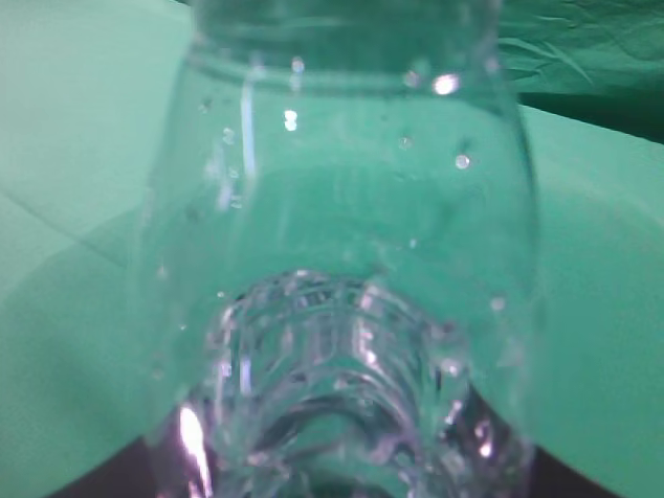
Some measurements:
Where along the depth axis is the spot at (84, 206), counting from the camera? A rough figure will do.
29 cm
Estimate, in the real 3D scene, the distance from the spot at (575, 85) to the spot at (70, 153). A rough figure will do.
40 cm
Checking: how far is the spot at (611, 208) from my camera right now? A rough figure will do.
32 cm
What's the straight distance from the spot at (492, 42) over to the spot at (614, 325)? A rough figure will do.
32 cm
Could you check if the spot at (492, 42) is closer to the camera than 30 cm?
no
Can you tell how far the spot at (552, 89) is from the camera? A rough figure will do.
45 cm
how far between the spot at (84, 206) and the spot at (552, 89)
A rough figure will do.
39 cm
